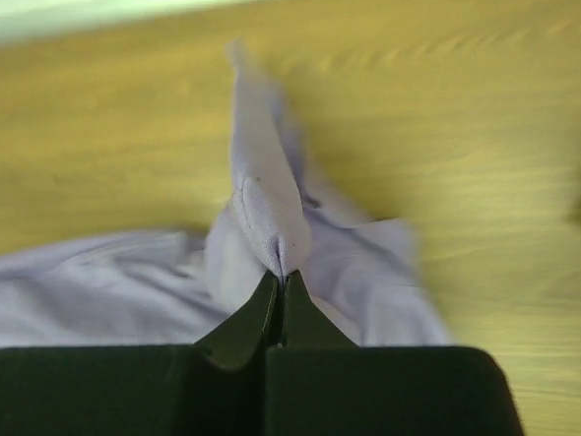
> What's the as-the-crow-flies distance from the spot at column 456, row 193 to the spot at column 285, row 81? I need it in centimeters.
16 cm
> How much distance separates the camera from the spot at column 456, row 193? I need it in centimeters.
29 cm
> Compute the norm of the vector from the spot at column 121, row 311 to the spot at column 504, row 185. I need it in centimeters.
34 cm
> Looking at this photo, is the spot at column 549, row 101 or the spot at column 285, row 81 farther from where the picture was taken?
the spot at column 285, row 81
> Which is at less depth: the spot at column 428, row 250 or the spot at column 121, row 311?
the spot at column 428, row 250
> What depth does the camera see the spot at column 504, row 185 at? I need it in centimeters.
28 cm
> Say the depth of the spot at column 534, row 368. I need it in centimeters.
28 cm
